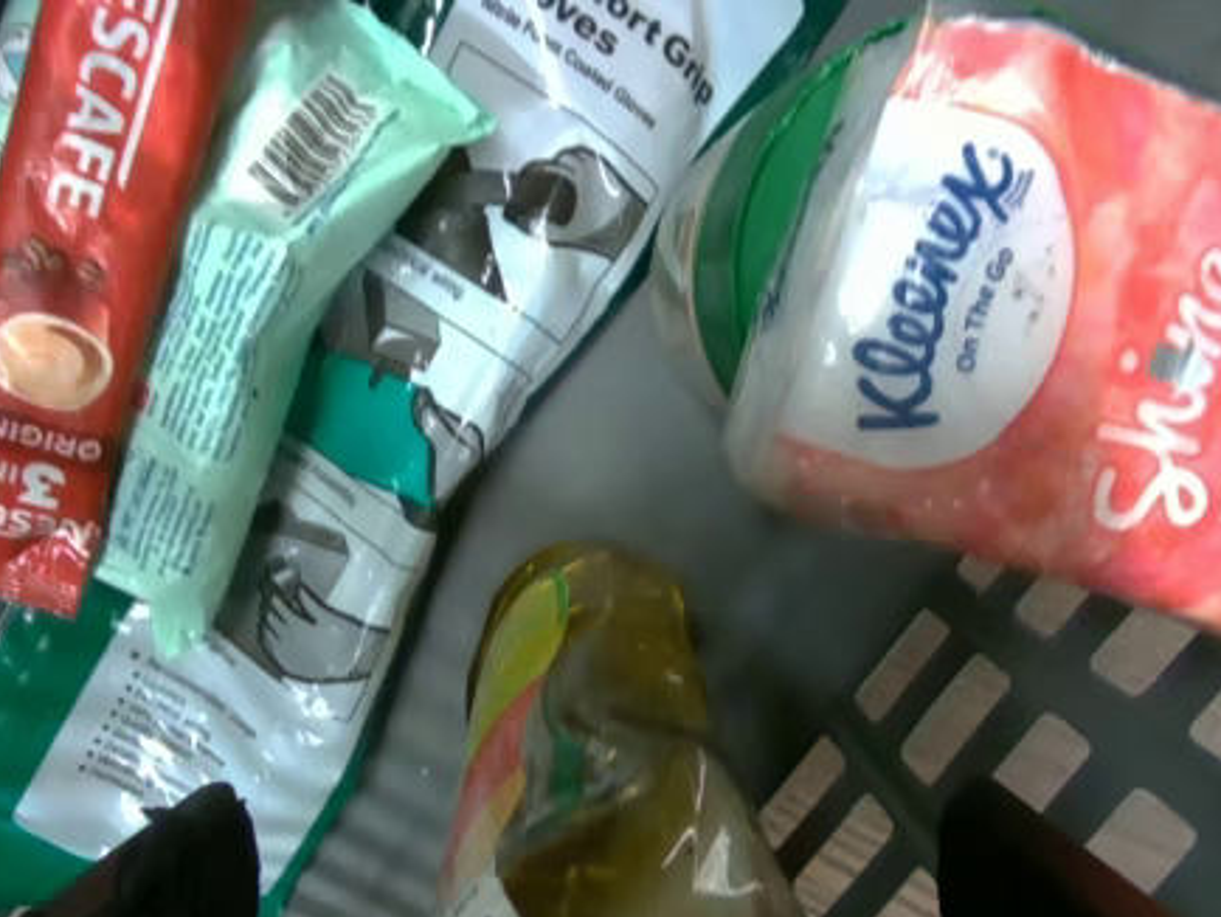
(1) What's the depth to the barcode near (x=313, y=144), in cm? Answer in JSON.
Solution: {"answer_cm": 15.7}
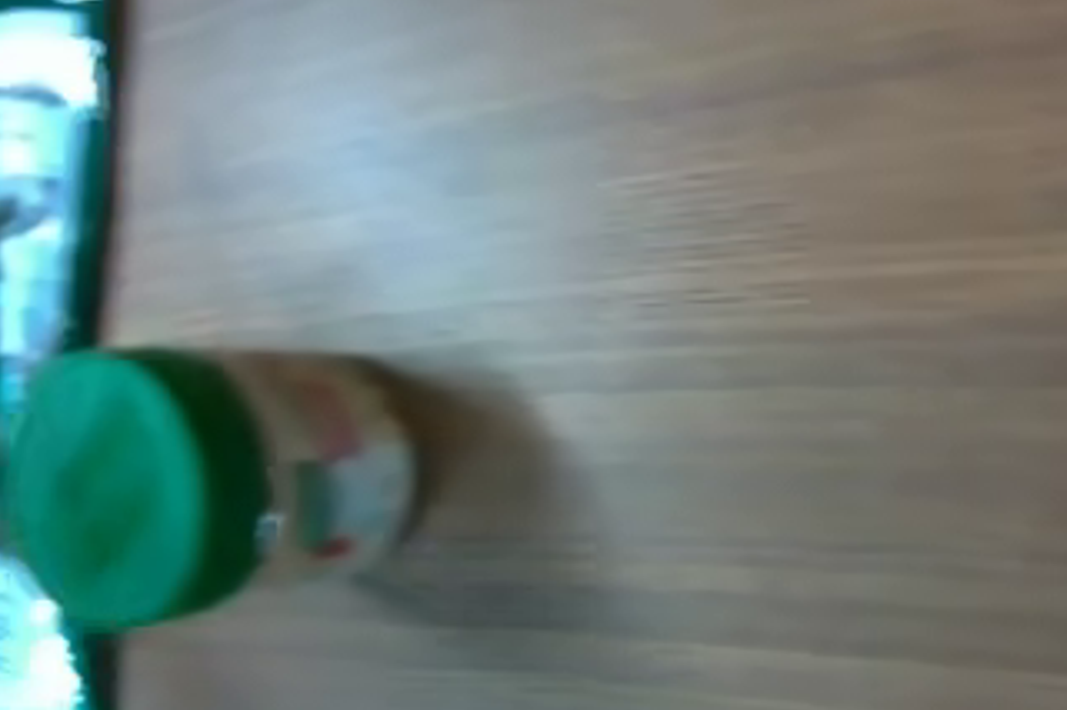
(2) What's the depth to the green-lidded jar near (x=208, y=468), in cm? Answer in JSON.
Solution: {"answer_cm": 23.6}
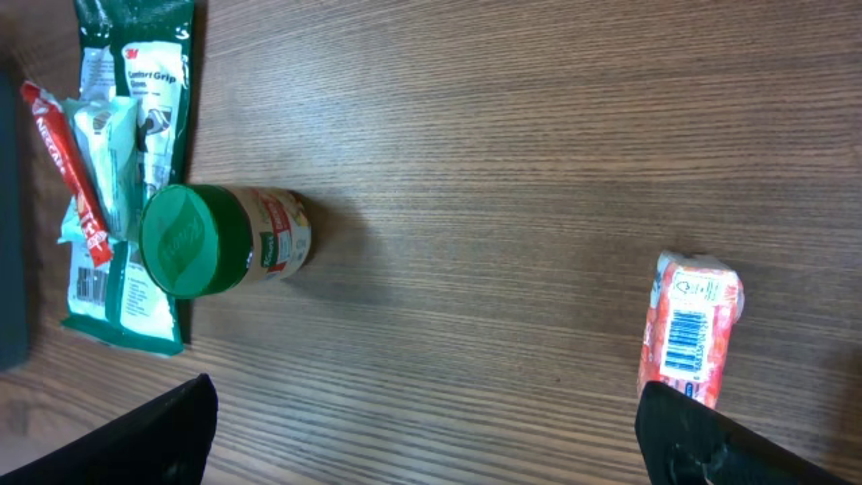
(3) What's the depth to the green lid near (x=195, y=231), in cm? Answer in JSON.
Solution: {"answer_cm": 23.9}
